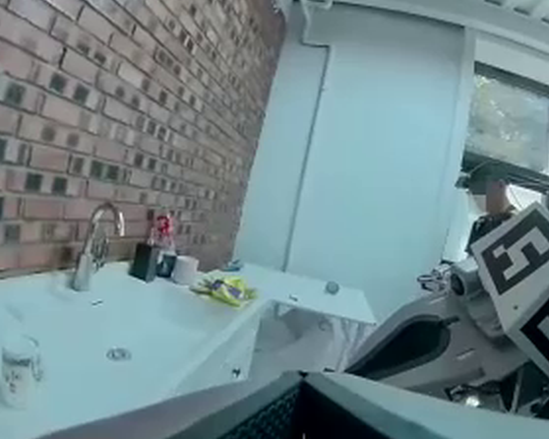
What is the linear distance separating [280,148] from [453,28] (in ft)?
5.26

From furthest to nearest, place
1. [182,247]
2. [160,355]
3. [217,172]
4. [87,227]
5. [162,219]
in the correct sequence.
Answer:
[217,172] → [182,247] → [162,219] → [87,227] → [160,355]

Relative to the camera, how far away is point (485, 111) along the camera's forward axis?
6.377 ft

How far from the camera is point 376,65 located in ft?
6.24

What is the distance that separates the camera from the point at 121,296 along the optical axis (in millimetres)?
829

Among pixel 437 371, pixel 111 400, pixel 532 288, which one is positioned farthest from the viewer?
pixel 111 400

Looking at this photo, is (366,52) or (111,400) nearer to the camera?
(111,400)

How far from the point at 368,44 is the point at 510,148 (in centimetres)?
137.9

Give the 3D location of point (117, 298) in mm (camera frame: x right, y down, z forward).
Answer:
(-461, 225, 808)

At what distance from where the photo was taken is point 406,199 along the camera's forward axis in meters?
1.86

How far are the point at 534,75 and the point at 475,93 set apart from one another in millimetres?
597

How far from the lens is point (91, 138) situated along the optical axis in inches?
30.03

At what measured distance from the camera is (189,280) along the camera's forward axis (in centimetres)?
110.0

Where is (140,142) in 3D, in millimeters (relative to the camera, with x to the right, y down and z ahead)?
(-455, -260, 965)

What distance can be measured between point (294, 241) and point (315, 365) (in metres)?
0.84

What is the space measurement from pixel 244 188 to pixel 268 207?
21.4cm

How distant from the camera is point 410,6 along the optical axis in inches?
68.76

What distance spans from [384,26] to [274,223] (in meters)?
1.67

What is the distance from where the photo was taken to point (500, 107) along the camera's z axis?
1.92 m

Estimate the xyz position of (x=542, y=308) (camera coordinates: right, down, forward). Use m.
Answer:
(0.137, 0.046, 0.115)

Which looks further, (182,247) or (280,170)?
(280,170)

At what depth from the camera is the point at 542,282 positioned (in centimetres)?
11.8

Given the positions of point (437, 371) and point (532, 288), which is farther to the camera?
point (437, 371)
